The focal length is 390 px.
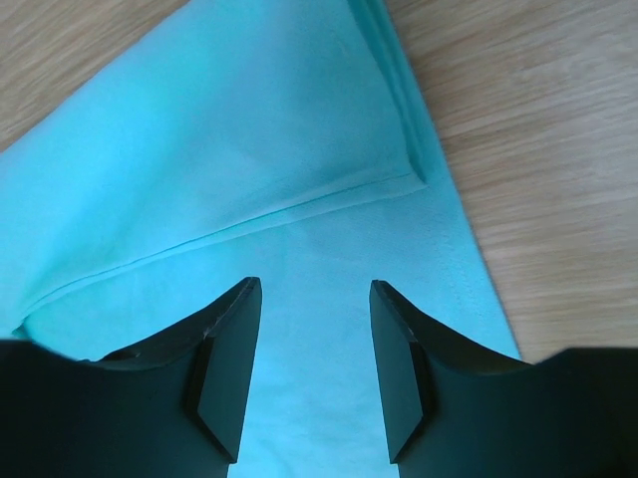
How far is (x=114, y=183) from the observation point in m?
0.215

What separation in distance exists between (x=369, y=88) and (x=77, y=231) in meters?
0.205

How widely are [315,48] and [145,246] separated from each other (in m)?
0.154

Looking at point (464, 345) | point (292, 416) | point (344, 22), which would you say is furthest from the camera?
point (292, 416)

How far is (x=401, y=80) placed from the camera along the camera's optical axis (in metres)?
0.143

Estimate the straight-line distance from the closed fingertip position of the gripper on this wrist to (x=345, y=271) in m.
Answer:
0.048

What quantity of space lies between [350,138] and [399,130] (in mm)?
20

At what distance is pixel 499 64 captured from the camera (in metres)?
0.133

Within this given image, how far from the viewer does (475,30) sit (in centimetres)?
13.0

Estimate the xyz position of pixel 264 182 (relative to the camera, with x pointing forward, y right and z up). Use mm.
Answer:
(185, -26, 26)

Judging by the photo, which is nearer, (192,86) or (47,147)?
(192,86)

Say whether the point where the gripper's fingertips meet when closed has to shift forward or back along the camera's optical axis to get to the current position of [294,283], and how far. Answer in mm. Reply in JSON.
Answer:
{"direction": "forward", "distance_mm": 60}

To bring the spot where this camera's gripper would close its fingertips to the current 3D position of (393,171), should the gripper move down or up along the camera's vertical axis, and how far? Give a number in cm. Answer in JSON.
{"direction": "up", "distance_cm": 4.5}

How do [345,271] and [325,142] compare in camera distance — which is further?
[345,271]

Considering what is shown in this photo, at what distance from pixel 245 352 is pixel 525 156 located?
12.1cm

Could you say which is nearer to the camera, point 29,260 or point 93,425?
point 93,425

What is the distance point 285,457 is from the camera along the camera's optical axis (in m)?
0.294

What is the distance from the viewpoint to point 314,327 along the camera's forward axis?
219 millimetres

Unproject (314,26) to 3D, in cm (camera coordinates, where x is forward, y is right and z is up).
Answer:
(14.6, -0.2, 8.0)

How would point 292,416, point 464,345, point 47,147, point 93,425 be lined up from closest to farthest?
point 93,425 < point 464,345 < point 47,147 < point 292,416

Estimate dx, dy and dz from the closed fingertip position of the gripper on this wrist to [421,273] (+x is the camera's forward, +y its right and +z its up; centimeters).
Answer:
(3.1, 4.9, 0.2)

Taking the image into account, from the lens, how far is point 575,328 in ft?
0.555

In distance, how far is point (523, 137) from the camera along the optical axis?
14.1 cm

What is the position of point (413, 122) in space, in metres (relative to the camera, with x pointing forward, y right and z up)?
(0.147, 0.035, 0.044)

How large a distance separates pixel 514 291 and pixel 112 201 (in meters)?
0.216

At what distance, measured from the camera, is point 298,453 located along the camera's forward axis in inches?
11.24

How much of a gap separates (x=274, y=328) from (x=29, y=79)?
0.190 metres
